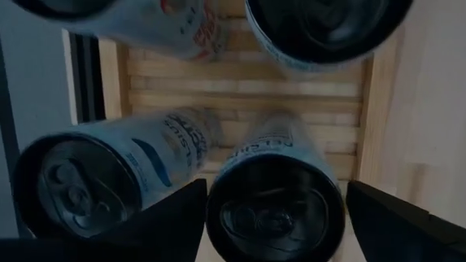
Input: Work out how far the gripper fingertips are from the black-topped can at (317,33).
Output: About 6.2 centimetres from the black-topped can at (317,33).
